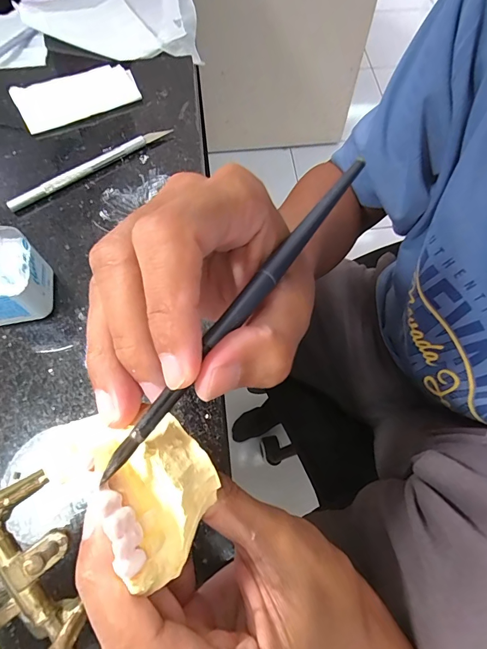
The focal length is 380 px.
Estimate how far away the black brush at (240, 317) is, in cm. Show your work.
Opposite edges: (364, 162), (101, 478)
Actual size parallel to the image plane ≈ 14.9 cm
Size in pixels = sqrt((364 - 101)^2 + (478 - 162)^2) = 411 px
Distance from the camera = focal length * actual size / size in pixels = 380 * 14.9 / 411 = 13.8 cm
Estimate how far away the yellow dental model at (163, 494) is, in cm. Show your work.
Opposite edges: (114, 435), (172, 580)
Actual size parallel to the image plane ≈ 4.7 cm
Size in pixels = sqrt((172 - 114)^2 + (580 - 435)^2) = 156 px
Distance from the camera = focal length * actual size / size in pixels = 380 * 4.7 / 156 = 11.4 cm
